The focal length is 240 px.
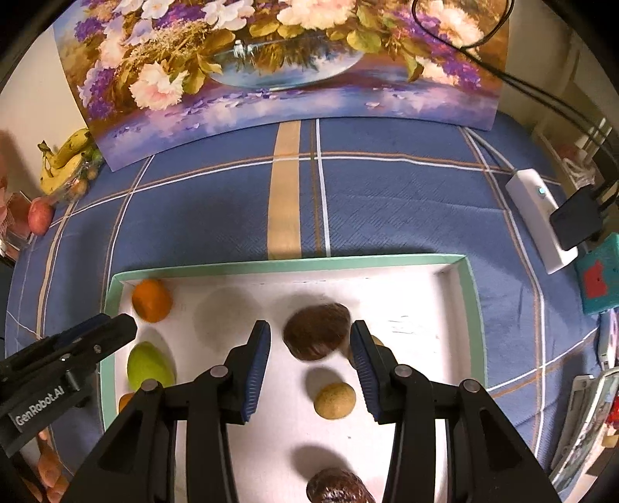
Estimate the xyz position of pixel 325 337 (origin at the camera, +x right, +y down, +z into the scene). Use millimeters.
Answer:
(10, 42, 133)

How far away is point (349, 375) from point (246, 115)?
11.51 inches

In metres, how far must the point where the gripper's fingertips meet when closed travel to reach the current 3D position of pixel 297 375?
0.046

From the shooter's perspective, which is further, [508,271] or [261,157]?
[261,157]

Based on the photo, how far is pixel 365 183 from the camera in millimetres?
200

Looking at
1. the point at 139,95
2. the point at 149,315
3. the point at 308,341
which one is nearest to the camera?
the point at 308,341

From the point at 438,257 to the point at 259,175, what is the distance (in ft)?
0.569

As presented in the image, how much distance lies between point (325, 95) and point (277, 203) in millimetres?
151

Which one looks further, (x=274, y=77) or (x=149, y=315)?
(x=274, y=77)

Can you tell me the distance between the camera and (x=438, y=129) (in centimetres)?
23.1

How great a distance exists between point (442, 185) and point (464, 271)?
10.2cm

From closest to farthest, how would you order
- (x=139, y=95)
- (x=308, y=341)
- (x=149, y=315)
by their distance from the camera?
(x=308, y=341)
(x=149, y=315)
(x=139, y=95)

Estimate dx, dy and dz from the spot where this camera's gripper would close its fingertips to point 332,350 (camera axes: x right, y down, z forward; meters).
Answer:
(0.013, 0.014, 0.005)

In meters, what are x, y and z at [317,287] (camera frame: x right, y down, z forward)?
(0.007, 0.016, 0.173)

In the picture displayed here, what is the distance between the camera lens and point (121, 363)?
15.6 centimetres

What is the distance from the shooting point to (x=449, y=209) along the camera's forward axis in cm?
18.6

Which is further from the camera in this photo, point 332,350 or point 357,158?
point 357,158

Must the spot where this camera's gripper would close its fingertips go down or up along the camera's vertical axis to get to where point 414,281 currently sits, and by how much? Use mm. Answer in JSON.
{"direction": "up", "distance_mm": 24}

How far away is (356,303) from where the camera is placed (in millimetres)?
166

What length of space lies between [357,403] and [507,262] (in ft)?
0.591

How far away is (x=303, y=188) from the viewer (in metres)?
0.201

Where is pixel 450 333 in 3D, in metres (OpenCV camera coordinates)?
(0.106, 0.050, 0.149)

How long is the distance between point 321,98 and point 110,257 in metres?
0.308

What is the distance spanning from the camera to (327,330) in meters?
0.135

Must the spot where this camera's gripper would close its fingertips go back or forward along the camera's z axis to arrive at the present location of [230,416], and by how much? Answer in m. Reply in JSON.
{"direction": "back", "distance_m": 0.066}

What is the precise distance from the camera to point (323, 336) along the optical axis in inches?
5.24

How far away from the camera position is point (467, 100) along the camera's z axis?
0.641 ft
